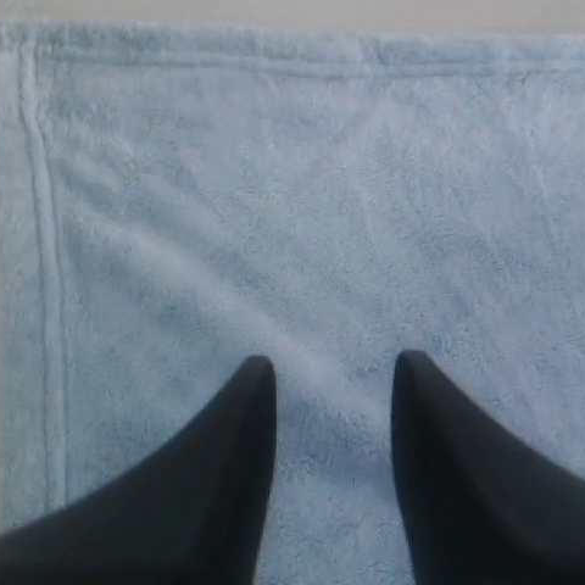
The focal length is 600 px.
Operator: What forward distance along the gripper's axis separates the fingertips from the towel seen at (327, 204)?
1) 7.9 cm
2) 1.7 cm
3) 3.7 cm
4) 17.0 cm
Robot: 4) 17.0 cm
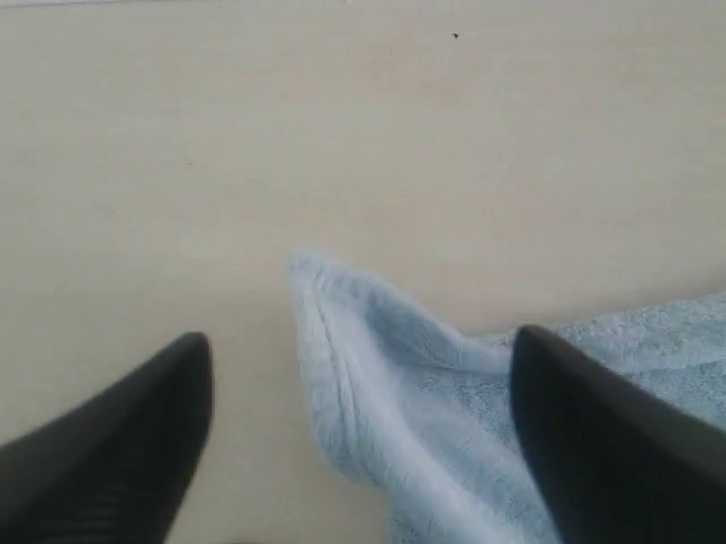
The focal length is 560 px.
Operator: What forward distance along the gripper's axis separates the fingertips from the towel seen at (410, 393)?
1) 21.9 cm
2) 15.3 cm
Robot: 2) 15.3 cm
